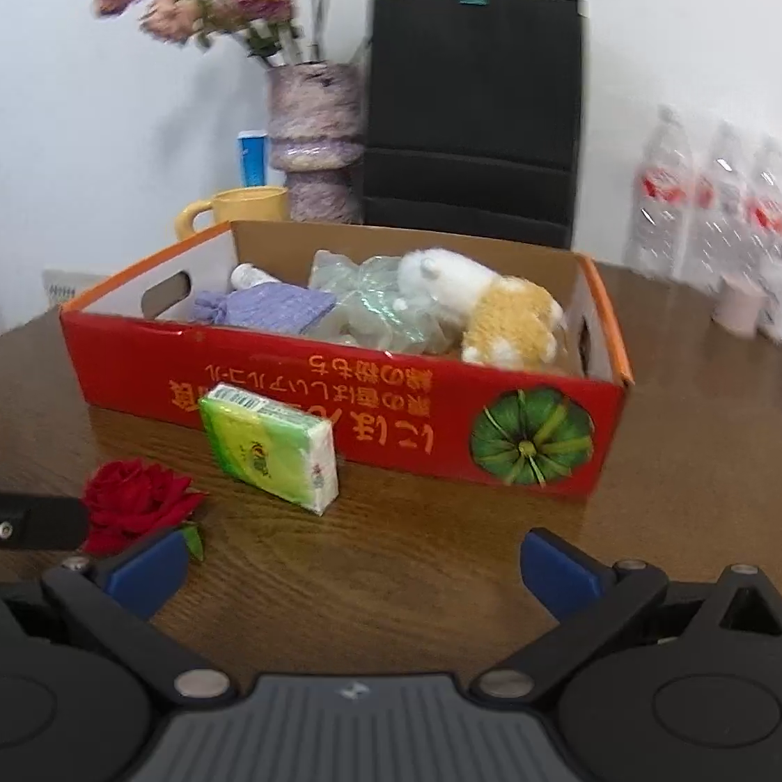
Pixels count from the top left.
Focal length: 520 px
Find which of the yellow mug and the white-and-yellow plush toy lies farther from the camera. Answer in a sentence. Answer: The yellow mug lies farther out.
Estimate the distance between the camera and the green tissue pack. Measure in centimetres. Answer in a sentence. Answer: Its depth is about 23.2 centimetres.
